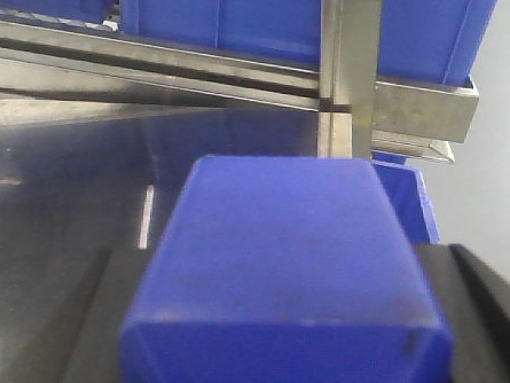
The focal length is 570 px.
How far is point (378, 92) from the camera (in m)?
0.707
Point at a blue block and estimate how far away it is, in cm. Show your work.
Pixel: (284, 309)
Edge pixels: (139, 290), (430, 290)
Span in pixels = 430 - 139 = 291 px
Actual span ≈ 3.9 cm
Depth = focal length · actual span / span in pixels = 570 · 3.9 / 291 = 7.6 cm
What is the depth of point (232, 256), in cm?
8.4
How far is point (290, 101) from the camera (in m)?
0.690
